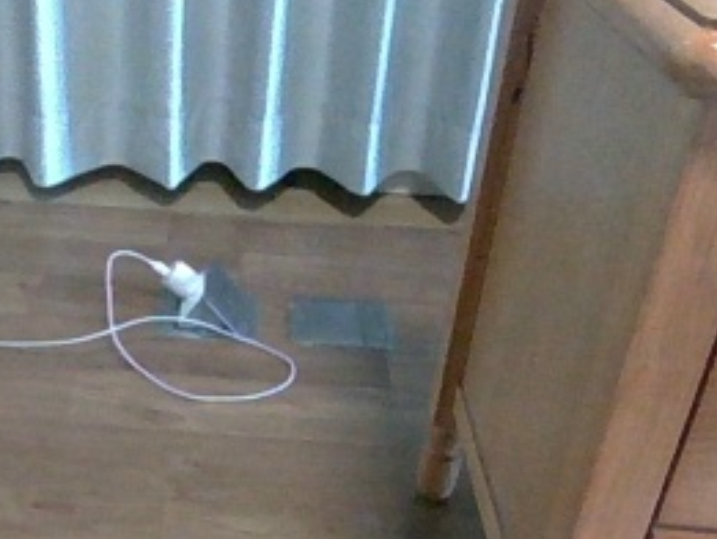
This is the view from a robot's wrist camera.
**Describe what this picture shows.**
A white cable with a plug runs to a floor outlet on a wood-look floor, with a pleated curtain behind it and a piece of wooden furniture on the right.

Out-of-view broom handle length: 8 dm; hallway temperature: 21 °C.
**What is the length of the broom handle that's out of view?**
8 dm

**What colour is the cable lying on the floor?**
The cable is white.

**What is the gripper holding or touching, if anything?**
No gripper is visible in the photo, so nothing can be seen being held or touched.

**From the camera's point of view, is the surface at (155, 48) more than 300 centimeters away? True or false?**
False

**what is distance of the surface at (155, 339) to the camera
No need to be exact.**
123 centimeters

